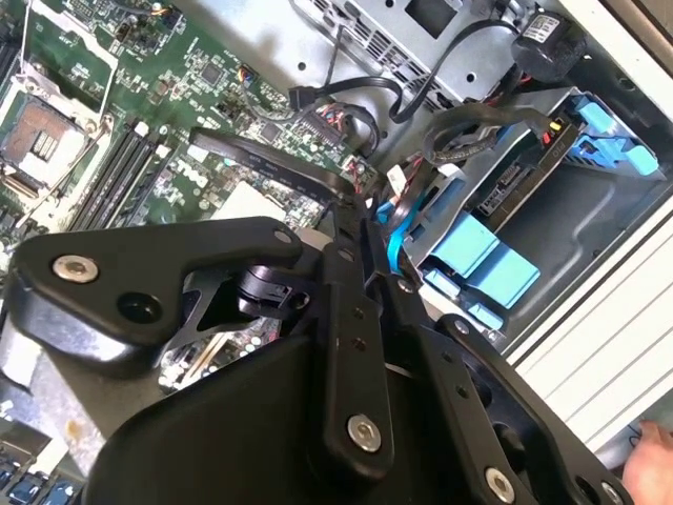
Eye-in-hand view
Q: Is the point at (x=299, y=444) farther from the camera than the point at (x=392, y=31)? (Y/N)
A: N
Q: Relative to the camera, is the point at (x=490, y=36) farther off than the point at (x=373, y=187)? (Y/N)
A: N
Q: depth of the disk at pixel (x=517, y=188)
Use millimeters. Digits only.
A: 204
